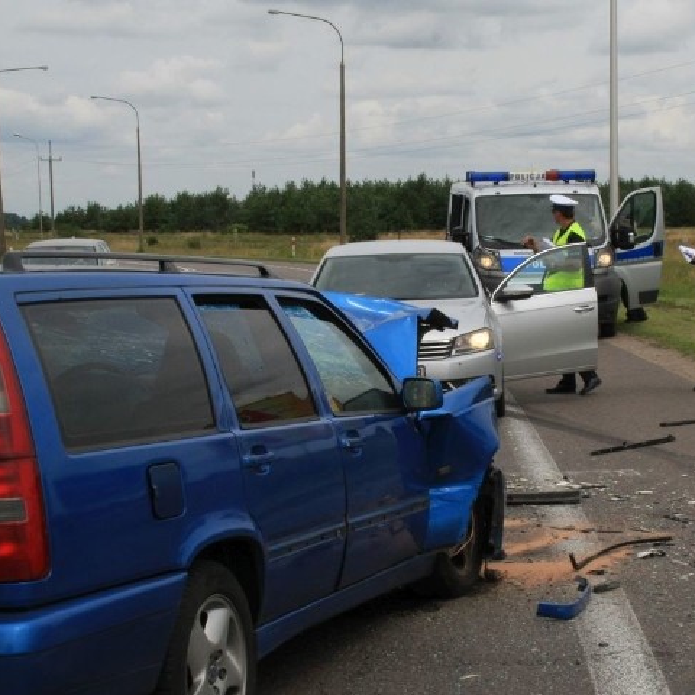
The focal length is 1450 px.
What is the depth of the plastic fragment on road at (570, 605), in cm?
655.5
